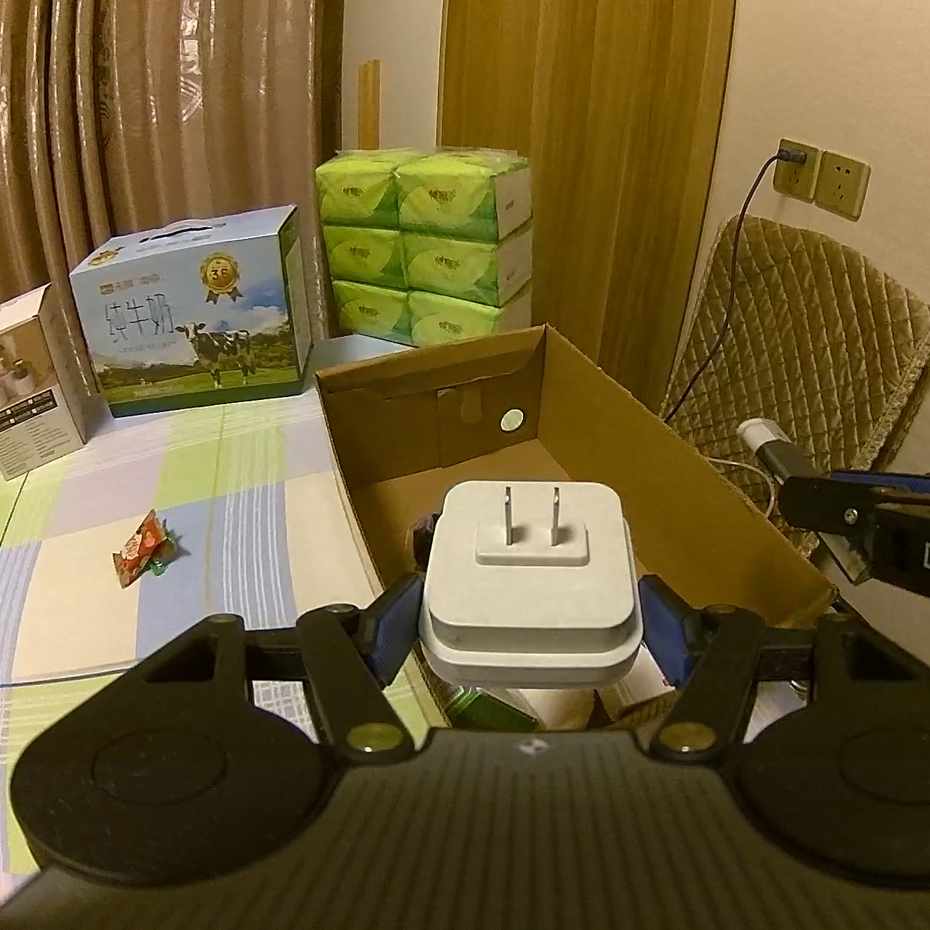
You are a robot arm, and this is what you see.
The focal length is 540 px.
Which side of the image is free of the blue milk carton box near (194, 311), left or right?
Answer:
right
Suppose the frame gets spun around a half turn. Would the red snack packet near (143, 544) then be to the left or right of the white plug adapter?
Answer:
right
